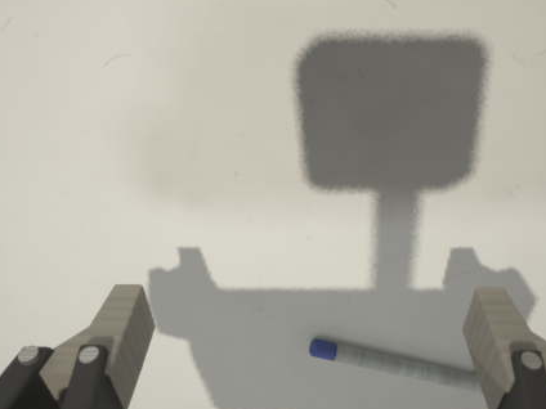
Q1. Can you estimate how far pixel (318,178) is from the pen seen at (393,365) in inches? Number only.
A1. 4.5

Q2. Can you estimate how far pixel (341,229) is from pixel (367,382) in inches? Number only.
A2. 4.4

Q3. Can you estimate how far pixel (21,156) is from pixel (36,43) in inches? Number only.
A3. 1.7

